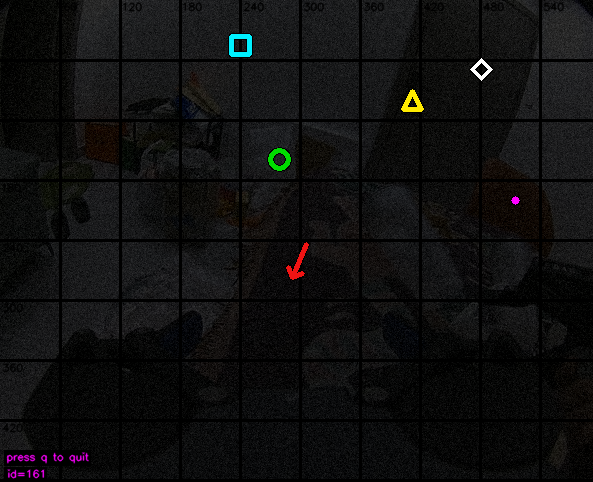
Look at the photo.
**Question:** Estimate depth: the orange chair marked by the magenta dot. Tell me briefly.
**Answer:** Roughly 0.76 meters from the viewpoint.

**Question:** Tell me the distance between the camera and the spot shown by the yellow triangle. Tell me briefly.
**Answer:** It's about 1.41 meters away.

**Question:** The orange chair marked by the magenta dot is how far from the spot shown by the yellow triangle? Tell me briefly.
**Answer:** About 0.98 meters.

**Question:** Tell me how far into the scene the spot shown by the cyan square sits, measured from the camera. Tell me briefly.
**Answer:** I'd say 1.37 meters.

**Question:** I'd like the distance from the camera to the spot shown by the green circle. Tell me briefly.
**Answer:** Approximately 1.57 meters.

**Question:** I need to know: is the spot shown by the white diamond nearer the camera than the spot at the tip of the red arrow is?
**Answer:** No

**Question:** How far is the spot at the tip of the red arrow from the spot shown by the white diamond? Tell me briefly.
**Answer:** It's about 1.88 meters.

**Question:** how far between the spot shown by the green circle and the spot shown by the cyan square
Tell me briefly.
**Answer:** That's roughly 0.81 meters.

